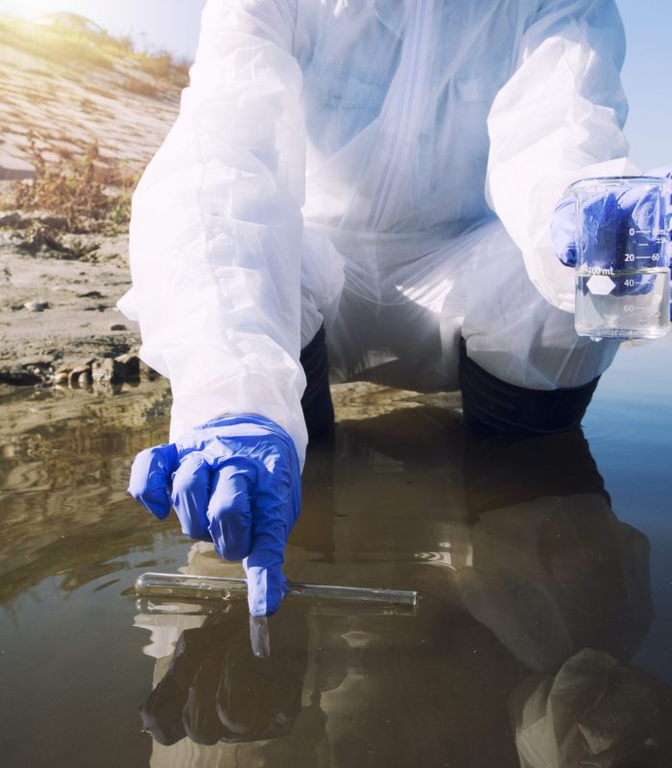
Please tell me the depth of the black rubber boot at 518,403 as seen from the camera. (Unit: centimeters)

113.9 cm.

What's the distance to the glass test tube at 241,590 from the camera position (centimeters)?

75.9 cm.

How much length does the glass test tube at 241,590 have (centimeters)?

18.1 cm.

